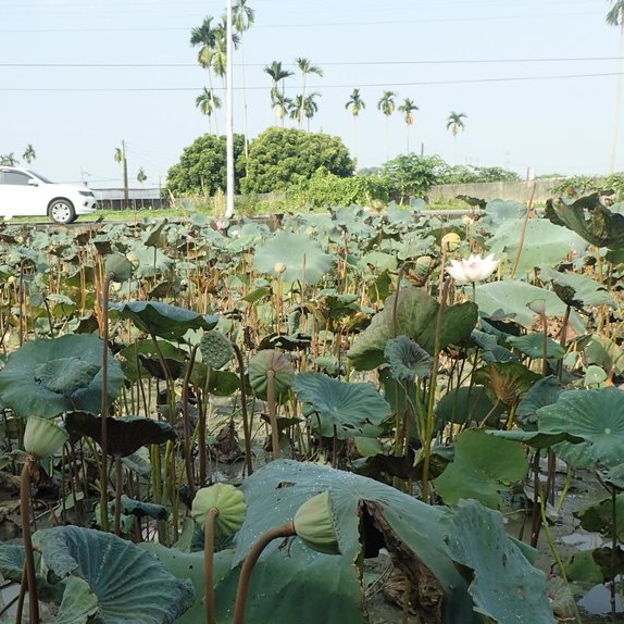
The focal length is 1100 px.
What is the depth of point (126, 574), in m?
1.055
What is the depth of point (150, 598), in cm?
101.3
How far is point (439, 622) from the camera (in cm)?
104.6
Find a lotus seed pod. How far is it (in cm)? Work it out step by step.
Pixel: (317, 524)
Edge pixels: (311, 498), (324, 552)
Apparent span = sqrt((324 - 311)^2 + (552 - 498)^2) = 56 px
Physical span ≈ 4.5 cm
Distance from the camera = focal length * physical span / apparent span = 1100 * 4.5 / 56 = 88.4 cm
